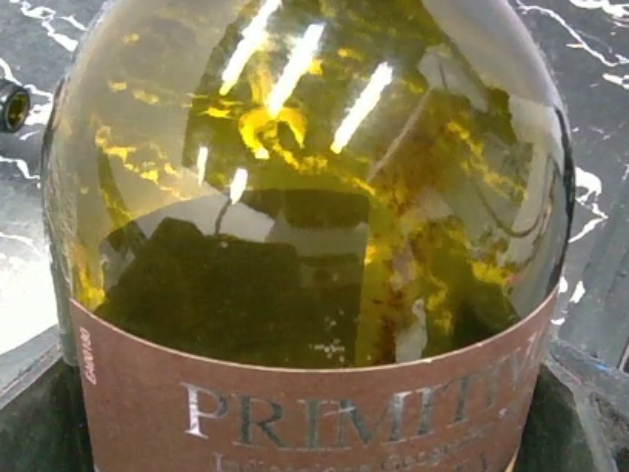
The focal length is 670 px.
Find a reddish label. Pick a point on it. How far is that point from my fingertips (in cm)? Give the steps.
Where the fingertips would meet: at (301, 313), depth ~ 14.9 cm
Reddish label: at (282, 462), depth ~ 7.3 cm
Ahead = object depth - fingertip depth = 7.3 - 14.9 = -7.6 cm
Right of the fingertips ~ -0.1 cm
Down from the fingertips ~ 0.7 cm
Straight-line distance = sqrt(ahead**2 + right**2 + down**2) = sqrt((-7.6)**2 + (-0.1)**2 + 0.7**2) = 7.6 cm
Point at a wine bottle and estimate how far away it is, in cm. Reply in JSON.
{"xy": [308, 166], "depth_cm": 6.7}
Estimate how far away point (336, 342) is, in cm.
6.9
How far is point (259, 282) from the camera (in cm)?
6.8
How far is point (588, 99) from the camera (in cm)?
42.3
